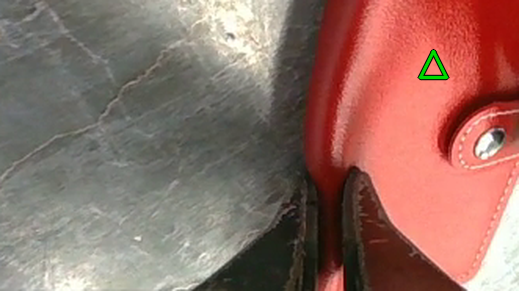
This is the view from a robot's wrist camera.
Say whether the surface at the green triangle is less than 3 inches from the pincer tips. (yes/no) Yes
